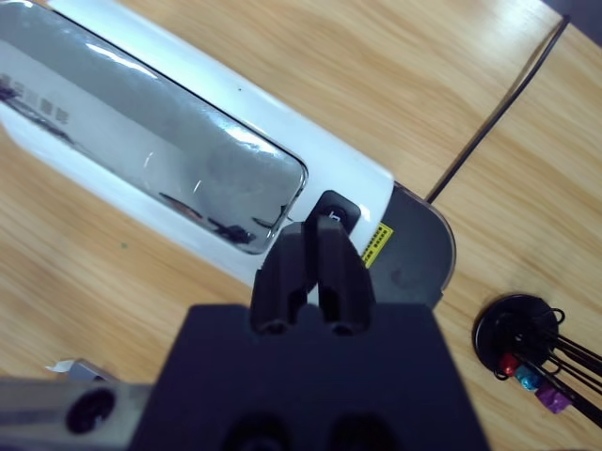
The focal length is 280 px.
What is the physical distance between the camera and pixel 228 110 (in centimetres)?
12.9

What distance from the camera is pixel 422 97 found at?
33.2 centimetres

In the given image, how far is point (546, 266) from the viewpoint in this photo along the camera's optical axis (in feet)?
1.161

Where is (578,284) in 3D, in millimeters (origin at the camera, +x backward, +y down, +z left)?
(-356, 60, -353)

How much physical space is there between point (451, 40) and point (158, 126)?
1.179 ft

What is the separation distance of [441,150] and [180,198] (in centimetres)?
31.7

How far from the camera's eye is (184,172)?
0.127m

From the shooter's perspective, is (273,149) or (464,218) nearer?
(273,149)

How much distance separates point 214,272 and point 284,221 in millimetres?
260

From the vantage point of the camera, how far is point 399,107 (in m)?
0.333

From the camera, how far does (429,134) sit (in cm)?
33.6

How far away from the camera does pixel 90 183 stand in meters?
0.139

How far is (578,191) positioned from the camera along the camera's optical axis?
0.342m

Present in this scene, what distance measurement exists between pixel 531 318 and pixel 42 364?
2.144 ft

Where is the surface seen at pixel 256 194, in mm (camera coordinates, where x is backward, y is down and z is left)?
(-127, -20, 24)

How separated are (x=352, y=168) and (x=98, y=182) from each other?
0.406 feet

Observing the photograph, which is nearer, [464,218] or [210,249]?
[210,249]

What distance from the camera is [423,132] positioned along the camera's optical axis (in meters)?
0.336

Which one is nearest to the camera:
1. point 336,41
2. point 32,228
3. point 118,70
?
point 118,70

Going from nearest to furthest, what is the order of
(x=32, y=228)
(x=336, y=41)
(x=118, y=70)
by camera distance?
(x=118, y=70) < (x=336, y=41) < (x=32, y=228)

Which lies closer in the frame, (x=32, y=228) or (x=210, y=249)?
(x=210, y=249)

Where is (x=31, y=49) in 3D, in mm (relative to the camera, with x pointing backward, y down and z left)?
(-121, -87, 128)
